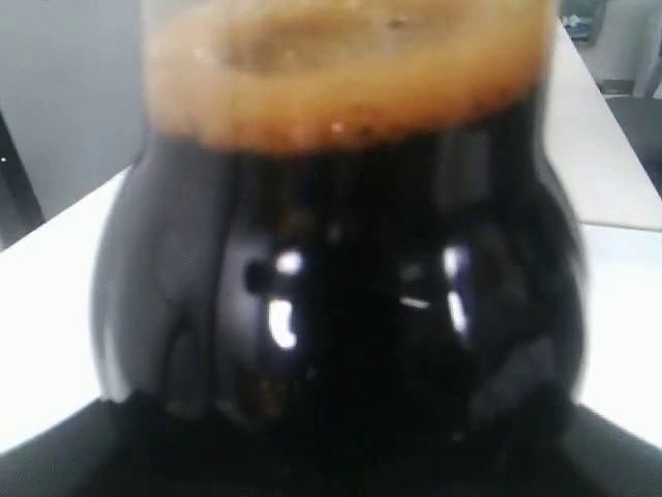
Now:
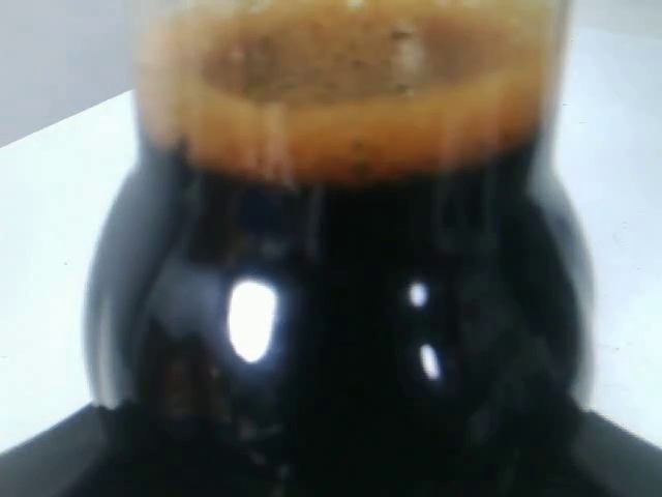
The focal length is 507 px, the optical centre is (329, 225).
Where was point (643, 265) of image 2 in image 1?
out of view
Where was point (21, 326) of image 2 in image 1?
out of view
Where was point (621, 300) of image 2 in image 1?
out of view
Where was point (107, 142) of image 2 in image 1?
out of view
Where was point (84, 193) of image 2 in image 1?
out of view
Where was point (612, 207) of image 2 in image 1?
out of view
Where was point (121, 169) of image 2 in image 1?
out of view
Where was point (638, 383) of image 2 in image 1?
out of view
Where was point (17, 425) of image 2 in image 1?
out of view
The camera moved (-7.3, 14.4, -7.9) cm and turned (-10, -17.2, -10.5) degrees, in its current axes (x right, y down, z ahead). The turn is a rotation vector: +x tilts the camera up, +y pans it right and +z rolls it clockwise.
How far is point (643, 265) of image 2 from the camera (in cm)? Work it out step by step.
In image 1: out of view, so can't triangulate
Estimated depth ≈ 31.3 cm
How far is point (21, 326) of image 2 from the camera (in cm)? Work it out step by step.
In image 1: out of view, so can't triangulate
Estimated depth ≈ 32.0 cm
